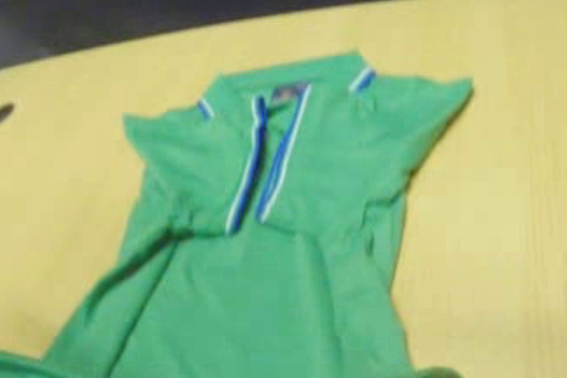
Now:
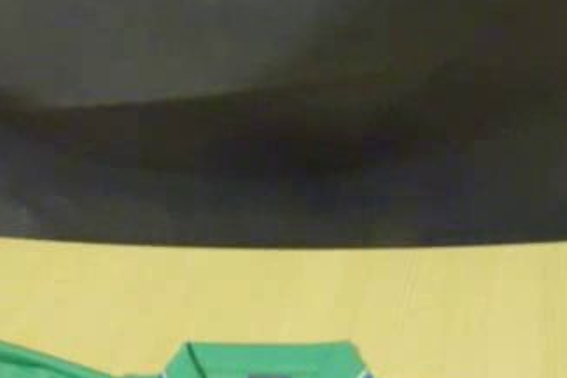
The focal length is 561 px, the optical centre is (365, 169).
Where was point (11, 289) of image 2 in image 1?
[43, 96]
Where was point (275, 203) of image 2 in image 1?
out of view
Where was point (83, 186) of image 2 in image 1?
[111, 2]
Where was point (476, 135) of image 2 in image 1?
out of view
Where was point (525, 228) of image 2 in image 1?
out of view
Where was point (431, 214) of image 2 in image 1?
out of view
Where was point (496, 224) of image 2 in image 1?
out of view
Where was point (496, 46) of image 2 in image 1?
out of view
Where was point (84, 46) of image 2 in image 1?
out of view
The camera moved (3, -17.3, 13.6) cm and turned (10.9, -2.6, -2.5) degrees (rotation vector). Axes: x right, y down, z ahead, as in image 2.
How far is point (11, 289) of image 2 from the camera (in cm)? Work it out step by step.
Match in image 1: (43, 96)
Lens distortion: too large to triangulate
Estimated depth: about 55.7 cm
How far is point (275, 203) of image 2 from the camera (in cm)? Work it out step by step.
Match in image 1: out of view, so can't triangulate
Estimated depth: about 57.6 cm
